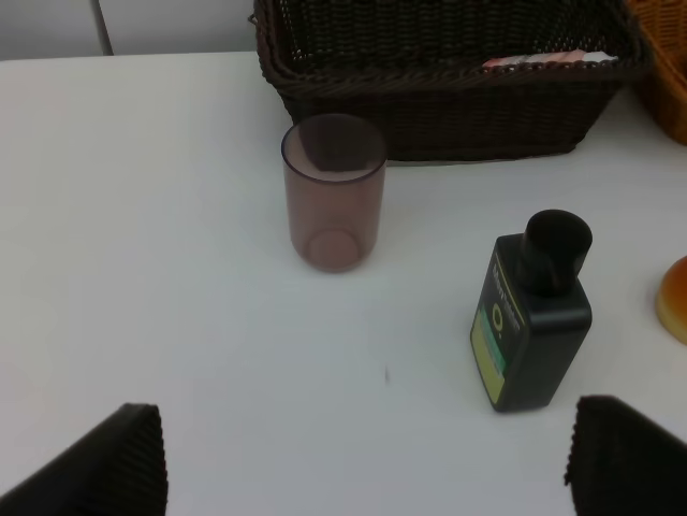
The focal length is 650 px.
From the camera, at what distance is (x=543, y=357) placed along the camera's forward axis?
351mm

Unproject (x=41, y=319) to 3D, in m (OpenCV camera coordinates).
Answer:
(-0.205, 0.038, 0.438)

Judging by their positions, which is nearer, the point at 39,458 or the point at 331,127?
the point at 39,458

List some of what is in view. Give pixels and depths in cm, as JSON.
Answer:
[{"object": "dark grey pump bottle", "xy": [531, 316], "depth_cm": 33.2}, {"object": "mauve cup", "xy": [334, 194], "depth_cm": 40.4}]

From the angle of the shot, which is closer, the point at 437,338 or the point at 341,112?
the point at 437,338

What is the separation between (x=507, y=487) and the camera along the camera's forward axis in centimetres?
37.7

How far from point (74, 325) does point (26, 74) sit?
0.297 m

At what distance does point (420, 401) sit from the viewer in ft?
1.344

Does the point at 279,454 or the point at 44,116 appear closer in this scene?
the point at 279,454

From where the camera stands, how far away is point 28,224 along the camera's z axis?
0.491 metres

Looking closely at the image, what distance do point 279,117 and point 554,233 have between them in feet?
1.075

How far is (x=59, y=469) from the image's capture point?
9.5cm

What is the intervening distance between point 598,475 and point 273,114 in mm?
515

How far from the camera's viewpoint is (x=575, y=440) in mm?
121

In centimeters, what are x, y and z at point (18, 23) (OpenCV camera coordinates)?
(-31.2, -22.6, 62.0)

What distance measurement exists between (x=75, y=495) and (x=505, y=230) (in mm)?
450

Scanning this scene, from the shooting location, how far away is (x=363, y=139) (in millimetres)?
435

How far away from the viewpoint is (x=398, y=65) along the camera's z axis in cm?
62.5
